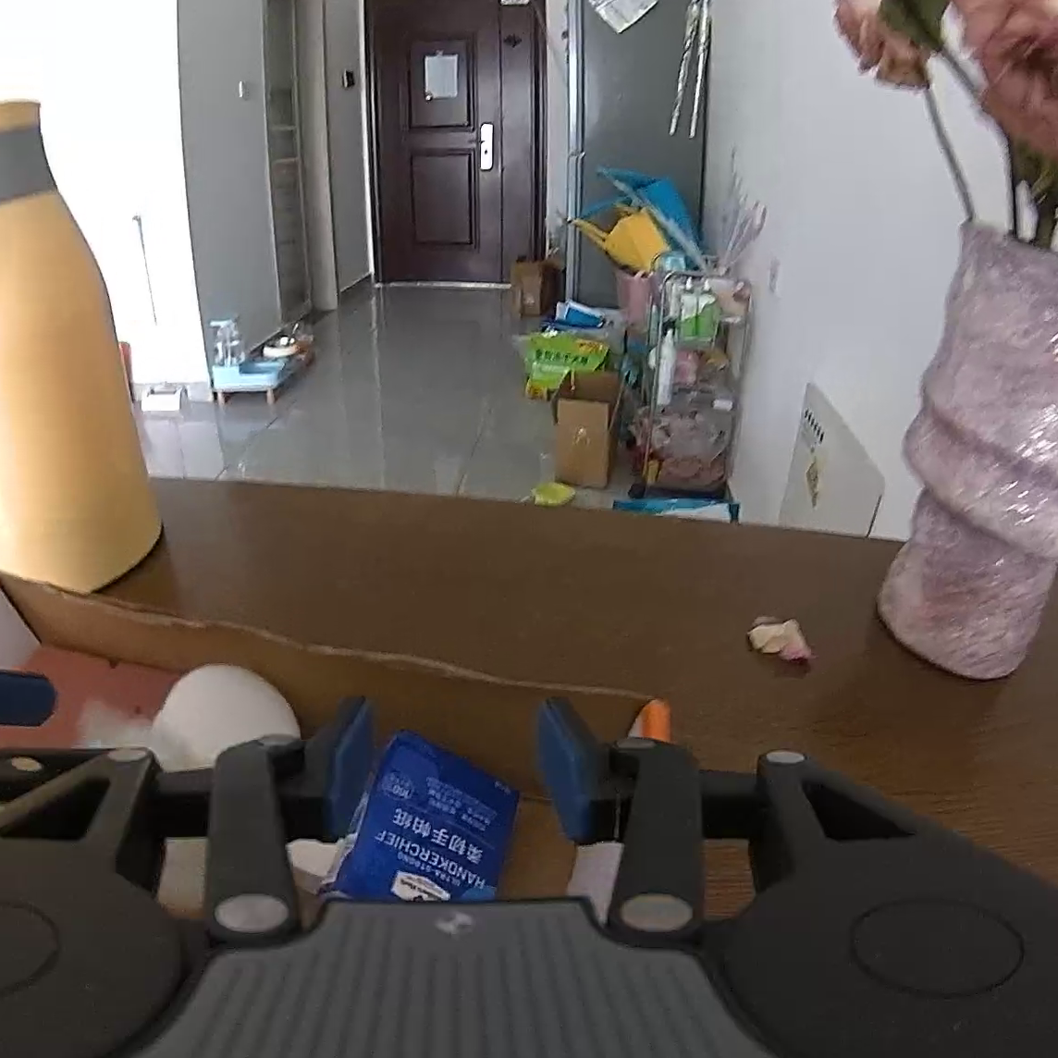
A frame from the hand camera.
1. With y measured upward from the image's bottom edge, which of the blue soft pack @ <433, 822> or the purple vase @ <1034, 384> comes first when sorting by y ascending? Format: JSON
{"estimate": "the blue soft pack"}
2. If the purple vase @ <1034, 384> were moved to the other side of the blue soft pack @ <433, 822>, which way would it travel in the picture, left or right? Format: JSON
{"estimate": "left"}
3. If the picture were reflected across its vertical centre line, is the blue soft pack @ <433, 822> then to the right or left of the purple vase @ <1034, 384>? Format: JSON
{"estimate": "right"}
